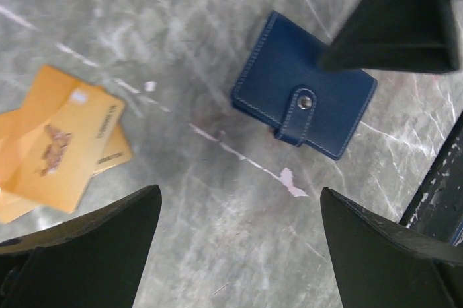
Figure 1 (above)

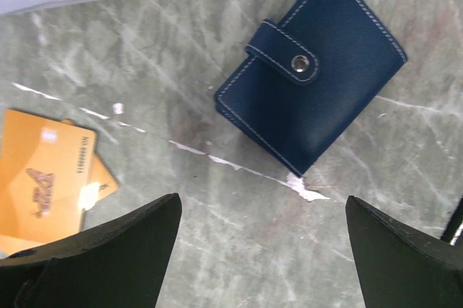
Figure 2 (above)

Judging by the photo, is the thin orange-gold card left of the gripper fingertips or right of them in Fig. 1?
left

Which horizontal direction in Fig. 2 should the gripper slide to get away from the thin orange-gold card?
right

